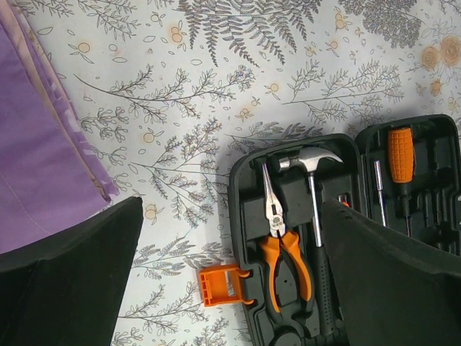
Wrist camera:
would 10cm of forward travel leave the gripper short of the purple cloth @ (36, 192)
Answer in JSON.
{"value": false}
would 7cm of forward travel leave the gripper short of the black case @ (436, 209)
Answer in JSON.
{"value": true}
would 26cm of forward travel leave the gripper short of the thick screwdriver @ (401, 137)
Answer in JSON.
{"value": false}
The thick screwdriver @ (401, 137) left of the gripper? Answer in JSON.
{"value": false}
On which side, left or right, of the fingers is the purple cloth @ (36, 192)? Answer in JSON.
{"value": "left"}
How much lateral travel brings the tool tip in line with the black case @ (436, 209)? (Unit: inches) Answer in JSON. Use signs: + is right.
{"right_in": 9.8}
